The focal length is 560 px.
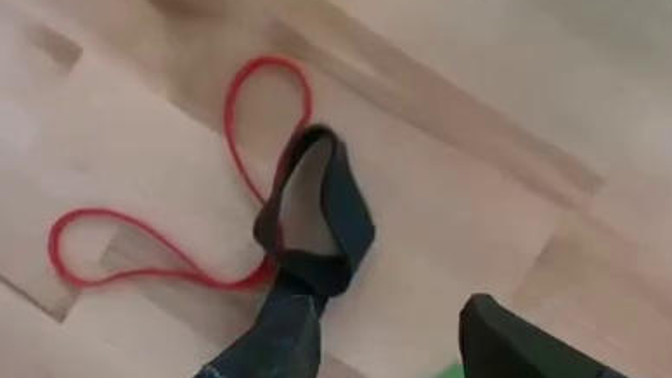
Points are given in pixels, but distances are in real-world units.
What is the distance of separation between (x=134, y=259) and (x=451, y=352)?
11.5 centimetres

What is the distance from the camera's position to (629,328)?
0.600 ft

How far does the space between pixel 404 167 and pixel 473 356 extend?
0.10 metres

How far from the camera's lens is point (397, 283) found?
7.47 inches

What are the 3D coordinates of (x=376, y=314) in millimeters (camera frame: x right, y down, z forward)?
(14, 43, 190)

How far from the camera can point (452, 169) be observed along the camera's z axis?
0.623 ft

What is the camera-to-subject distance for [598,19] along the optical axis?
0.618 ft

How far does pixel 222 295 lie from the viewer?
194 millimetres

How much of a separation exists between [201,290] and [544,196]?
12.1 cm

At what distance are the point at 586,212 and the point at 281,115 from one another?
0.11 metres

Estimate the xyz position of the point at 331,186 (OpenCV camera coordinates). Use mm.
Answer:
(-1, -1, 191)

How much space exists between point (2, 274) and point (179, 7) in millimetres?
114

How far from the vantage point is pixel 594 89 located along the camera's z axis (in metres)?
0.19

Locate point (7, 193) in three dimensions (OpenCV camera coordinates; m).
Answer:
(-0.117, 0.002, 0.202)

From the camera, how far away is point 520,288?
18.6 cm

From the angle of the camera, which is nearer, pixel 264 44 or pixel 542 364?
pixel 542 364

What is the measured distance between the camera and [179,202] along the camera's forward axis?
0.20m

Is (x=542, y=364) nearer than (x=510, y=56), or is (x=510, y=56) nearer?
(x=542, y=364)

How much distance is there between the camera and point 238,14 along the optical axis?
0.20 m

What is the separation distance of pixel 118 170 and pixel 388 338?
0.11 m

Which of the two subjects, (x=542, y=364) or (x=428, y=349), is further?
(x=428, y=349)
